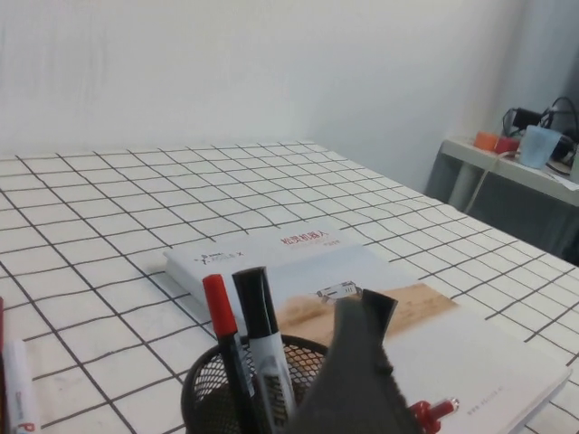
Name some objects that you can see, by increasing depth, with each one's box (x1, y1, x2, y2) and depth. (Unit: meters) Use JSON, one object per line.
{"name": "black marker", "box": [203, 275, 263, 434], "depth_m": 0.240}
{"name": "white marker", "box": [233, 267, 295, 433], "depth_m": 0.245}
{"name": "black mesh pen holder", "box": [181, 335, 327, 434], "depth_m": 0.248}
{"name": "white marker", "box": [3, 340, 40, 434], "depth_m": 0.297}
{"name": "blue plastic cup", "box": [518, 126, 562, 169], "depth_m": 1.246}
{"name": "orange object", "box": [494, 137, 520, 155], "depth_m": 1.334}
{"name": "orange object", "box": [474, 131, 499, 152], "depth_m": 1.352}
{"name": "black power adapter", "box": [512, 108, 544, 130], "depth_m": 1.453}

